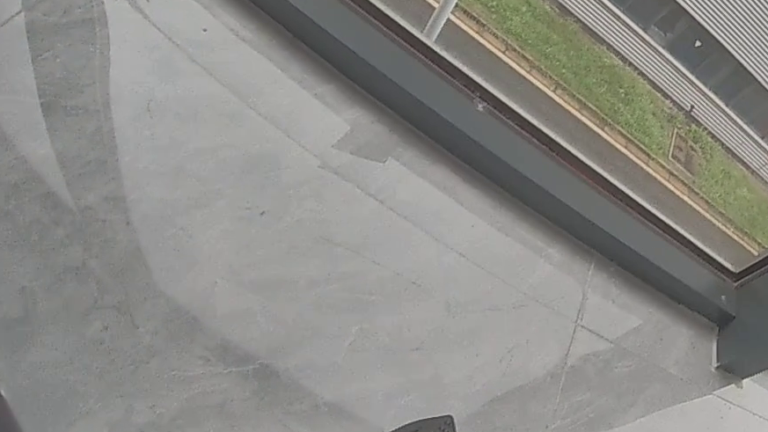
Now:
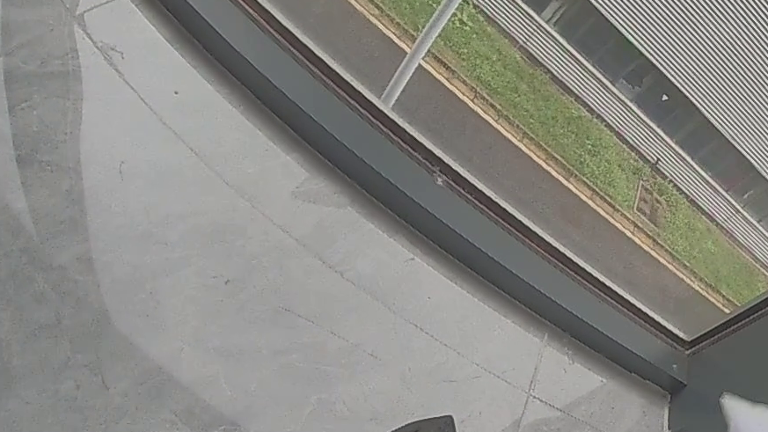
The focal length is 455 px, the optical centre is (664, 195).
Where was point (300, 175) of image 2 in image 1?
[338, 107]
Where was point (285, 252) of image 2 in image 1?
[325, 182]
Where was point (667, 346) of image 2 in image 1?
[715, 277]
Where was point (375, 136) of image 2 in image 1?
[414, 65]
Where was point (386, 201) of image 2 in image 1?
[426, 133]
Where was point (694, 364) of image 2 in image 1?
[742, 296]
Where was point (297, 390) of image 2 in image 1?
[339, 319]
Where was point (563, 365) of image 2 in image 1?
[605, 299]
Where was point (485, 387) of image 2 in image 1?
[531, 316]
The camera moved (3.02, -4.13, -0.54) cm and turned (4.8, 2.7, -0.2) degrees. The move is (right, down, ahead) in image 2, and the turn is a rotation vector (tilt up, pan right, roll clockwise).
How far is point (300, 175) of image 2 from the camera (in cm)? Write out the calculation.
Same point in image 1: (338, 107)
Lens distortion: too large to triangulate
Depth by eye: about 44.3 cm
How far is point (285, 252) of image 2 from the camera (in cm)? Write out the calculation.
Same point in image 1: (325, 182)
Lens distortion: too large to triangulate
Depth by eye: about 38.9 cm
